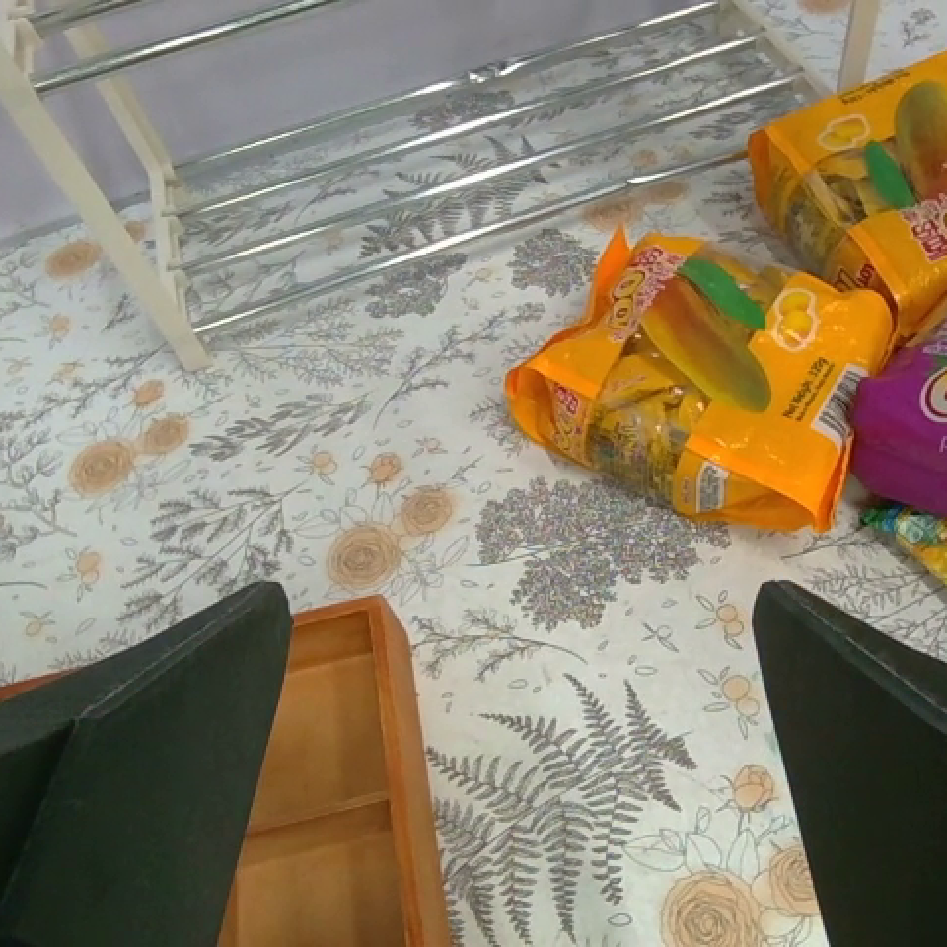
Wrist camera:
Operator: Is the pixel column number of the orange bag located at x=689, y=393 lower than that of the image's centre column?
Robot: no
Operator: To put the orange bag located at x=689, y=393 at the image centre by turning the camera, should the camera turn left or right?
Robot: right
